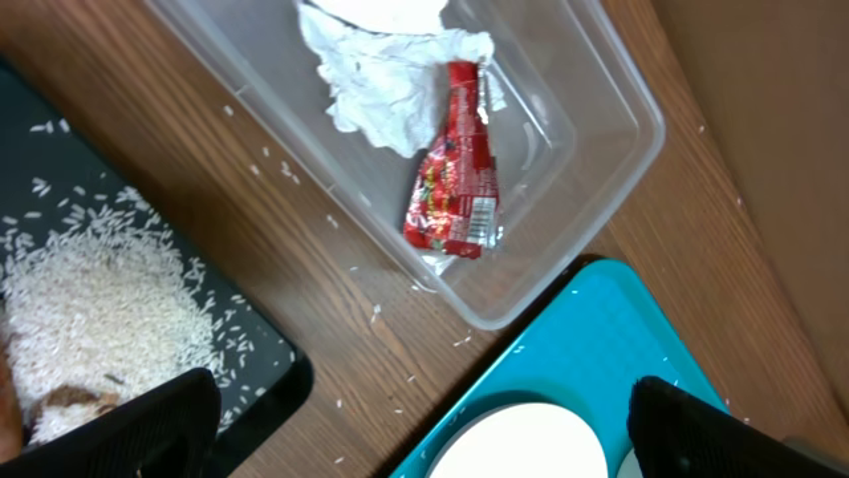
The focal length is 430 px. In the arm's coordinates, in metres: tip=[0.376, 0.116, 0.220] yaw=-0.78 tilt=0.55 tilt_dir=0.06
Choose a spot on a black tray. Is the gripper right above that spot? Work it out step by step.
Black tray: pixel (55, 157)
Going straight down, the gripper lands at: (304, 270)
Error right in the image ≈ -0.140 m
Error up in the image ≈ 0.071 m
Image right, in the arm's axes = (cos(yaw), sin(yaw)) = (cos(-0.78), sin(-0.78)) = (0.711, -0.703)
Image up, in the arm's axes = (-sin(yaw), cos(yaw)) = (0.703, 0.711)
Move = error right × image right + error up × image up = -0.140 × (0.711, -0.703) + 0.071 × (0.703, 0.711) = (-0.050, 0.149) m
New position = tip + move = (0.376, 0.116) + (-0.050, 0.149) = (0.326, 0.265) m
Distance to move = √((-0.050)² + 0.149²) = 0.157 m
Lined up (within 0.02 m)? 0.157 ≥ 0.02, so no
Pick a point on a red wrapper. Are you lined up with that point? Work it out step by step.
Red wrapper: pixel (449, 225)
Going straight down, the gripper lands at: (304, 270)
Error right in the image ≈ 0.098 m
Error up in the image ≈ 0.032 m
Image right, in the arm's axes = (cos(yaw), sin(yaw)) = (cos(-0.78), sin(-0.78)) = (0.711, -0.703)
Image up, in the arm's axes = (-sin(yaw), cos(yaw)) = (0.703, 0.711)
Move = error right × image right + error up × image up = 0.098 × (0.711, -0.703) + 0.032 × (0.703, 0.711) = (0.092, -0.046) m
New position = tip + move = (0.376, 0.116) + (0.092, -0.046) = (0.468, 0.070) m
Distance to move = √(0.092² + (-0.046)²) = 0.103 m
Lined up (within 0.02 m)? 0.103 ≥ 0.02, so no
